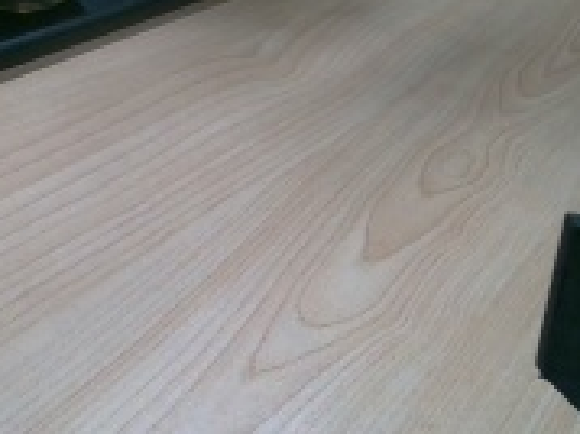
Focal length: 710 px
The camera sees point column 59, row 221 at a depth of 27.6 centimeters.
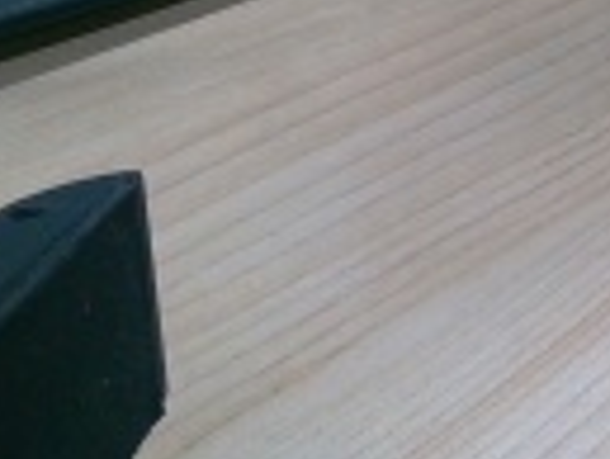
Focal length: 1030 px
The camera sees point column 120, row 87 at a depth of 31.9 centimeters.
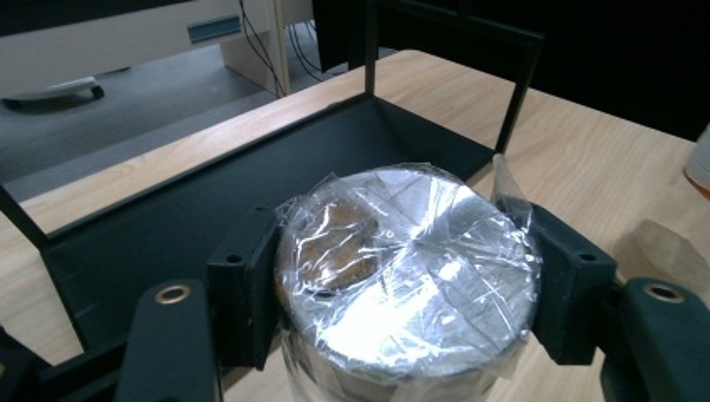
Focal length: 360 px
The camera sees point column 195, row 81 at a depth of 208.3 centimeters.
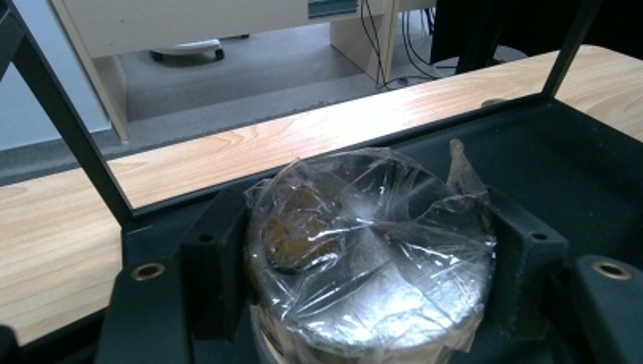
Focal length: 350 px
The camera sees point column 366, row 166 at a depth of 9.8 centimeters.
